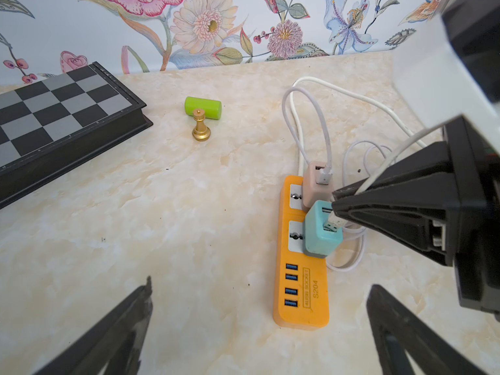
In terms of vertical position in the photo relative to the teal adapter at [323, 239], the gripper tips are further down.
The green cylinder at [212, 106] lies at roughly 36.8 cm from the camera.
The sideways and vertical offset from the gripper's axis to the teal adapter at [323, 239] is 5.8 cm to the right and 5.3 cm down.
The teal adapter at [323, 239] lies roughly 12.1 cm from the fingertips.
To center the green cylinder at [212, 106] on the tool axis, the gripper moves 8.0 cm to the left and 1.7 cm up.
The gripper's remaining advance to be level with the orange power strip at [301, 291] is 7.9 cm.
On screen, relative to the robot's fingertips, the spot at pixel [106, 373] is lower.
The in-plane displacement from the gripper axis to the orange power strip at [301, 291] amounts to 3.9 cm to the right and 10.2 cm down.
